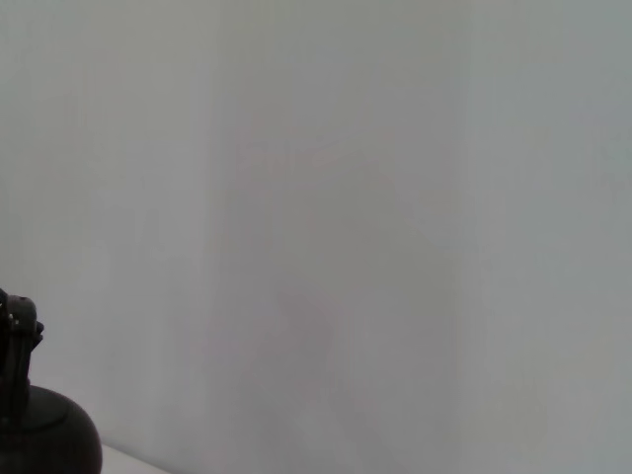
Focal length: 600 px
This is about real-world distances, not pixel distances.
Q: how far the point at <237, 327> from the point at <341, 335>
A: About 116 mm.
Q: How much more remote from the camera is the point at <68, 71> than the point at <341, 335>?
A: About 197 mm.
Q: Which is more close to camera, the point at <326, 97> or the point at <82, 245>?
A: The point at <326, 97>.
Q: The point at <266, 256> from the point at <364, 364>, distance?
A: About 131 mm.
Q: The point at <364, 364> or the point at <237, 327>, which one's closer?
A: The point at <364, 364>.
Q: How far into the scene is the point at <266, 256>, counting from the camera?
A: About 529 mm.
Q: Straight-line distance, the point at <326, 97> to the point at <82, 245>?
A: About 366 mm.
